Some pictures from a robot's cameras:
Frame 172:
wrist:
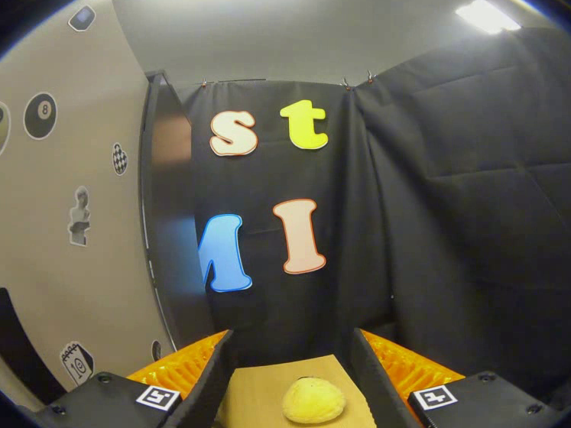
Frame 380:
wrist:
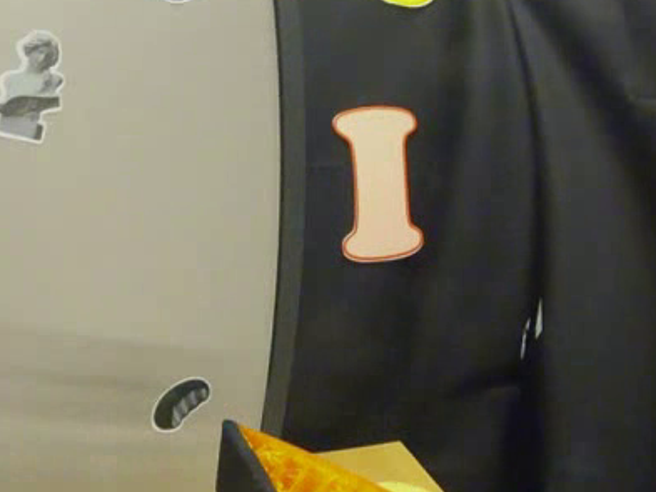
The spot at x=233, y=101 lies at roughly 5.0 inches from the camera.
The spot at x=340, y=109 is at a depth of 14.4 inches.
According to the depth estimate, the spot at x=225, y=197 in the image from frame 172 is 13.4 inches from the camera.
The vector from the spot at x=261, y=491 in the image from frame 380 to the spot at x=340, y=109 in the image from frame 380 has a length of 12.2 inches.
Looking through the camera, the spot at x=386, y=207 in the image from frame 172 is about 13.0 inches away.
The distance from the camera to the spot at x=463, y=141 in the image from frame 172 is 8.7 inches.
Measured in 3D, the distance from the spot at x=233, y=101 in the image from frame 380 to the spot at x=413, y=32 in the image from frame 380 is 12.2 inches.
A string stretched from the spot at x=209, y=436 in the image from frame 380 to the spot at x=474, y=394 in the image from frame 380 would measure 12.5 inches.
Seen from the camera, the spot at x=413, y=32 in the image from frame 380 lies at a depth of 15.1 inches.
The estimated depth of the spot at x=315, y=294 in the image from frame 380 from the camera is 14.8 inches.
